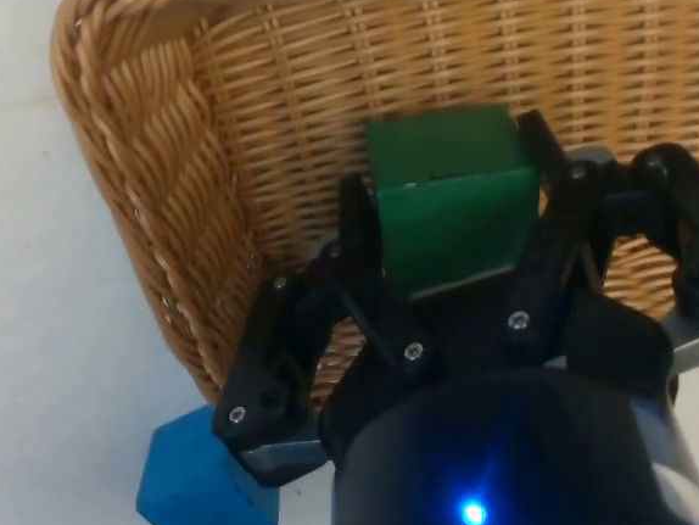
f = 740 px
> Figure out whether the surface at <241, 239> or the basket at <162, 150> is nearer the camera.
(a) the surface at <241, 239> (b) the basket at <162, 150>
b
> Guess how far the surface at <118, 366> is from the lens.
(a) 541 mm (b) 357 mm (c) 156 mm (d) 236 mm
b
> What's the distance between the basket at <162, 150> and the surface at <520, 109>?
(a) 263 mm (b) 66 mm (c) 525 mm (d) 132 mm
d
> Could you check if the surface at <496, 70> is closer to the camera than 100 mm?
(a) Yes (b) No
b
> what's the real distance the surface at <241, 239> to the surface at <277, 492>
(a) 144 mm (b) 252 mm (c) 774 mm (d) 442 mm
a
> What's the z-distance of the surface at <381, 37> from the camera?
(a) 27 mm (b) 57 mm (c) 264 mm (d) 123 mm
c
> Checking: how far is the surface at <520, 109> from my camera right now?
(a) 280 mm (b) 130 mm
a
> How far does the surface at <277, 492> lie from the point of view of this shot?
(a) 723 mm (b) 370 mm
b
